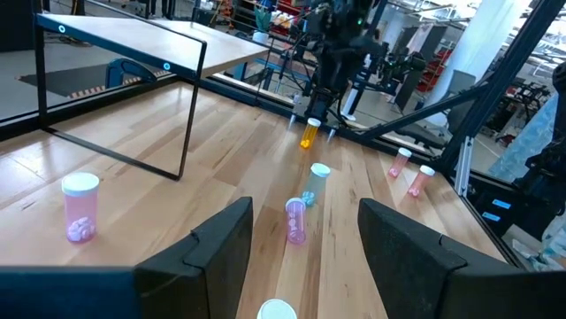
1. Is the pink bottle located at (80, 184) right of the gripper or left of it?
left
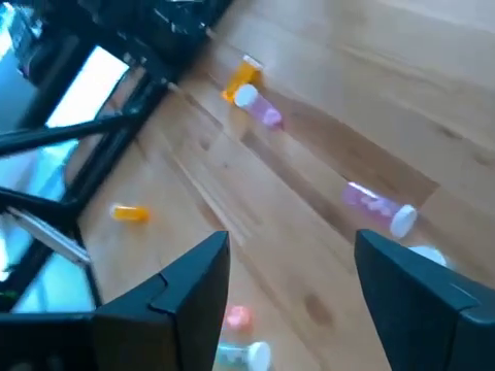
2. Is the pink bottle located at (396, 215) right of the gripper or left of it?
right
